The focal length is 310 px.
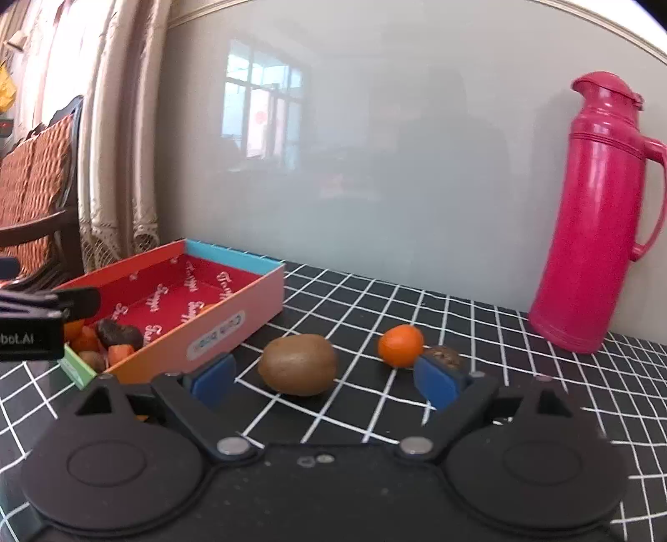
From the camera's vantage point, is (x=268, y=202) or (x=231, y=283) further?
(x=268, y=202)

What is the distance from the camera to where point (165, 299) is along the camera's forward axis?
36.2cm

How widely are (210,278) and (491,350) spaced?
374mm

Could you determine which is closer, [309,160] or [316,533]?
[316,533]

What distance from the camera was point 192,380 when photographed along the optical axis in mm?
87

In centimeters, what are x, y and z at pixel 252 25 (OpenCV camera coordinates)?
(-14.9, -51.7, 45.0)

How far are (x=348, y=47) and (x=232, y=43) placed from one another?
259 mm

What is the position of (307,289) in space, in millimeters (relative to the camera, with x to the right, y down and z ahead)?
(-27, 10, 437)

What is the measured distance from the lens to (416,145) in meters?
0.436

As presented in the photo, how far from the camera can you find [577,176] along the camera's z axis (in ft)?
0.944

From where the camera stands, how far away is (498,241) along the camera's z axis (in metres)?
0.432

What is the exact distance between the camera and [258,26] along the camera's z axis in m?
0.447

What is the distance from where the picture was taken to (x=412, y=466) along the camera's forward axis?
0.166ft

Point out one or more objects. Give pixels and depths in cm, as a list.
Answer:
- black checked table (520, 375): 28.0 cm
- brown oval kiwi (297, 364): 22.8 cm

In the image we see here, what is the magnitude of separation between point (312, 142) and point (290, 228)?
16.2 cm

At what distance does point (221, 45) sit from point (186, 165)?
0.286m

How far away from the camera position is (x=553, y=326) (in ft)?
1.119

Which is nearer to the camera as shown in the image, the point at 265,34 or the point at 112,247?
the point at 265,34
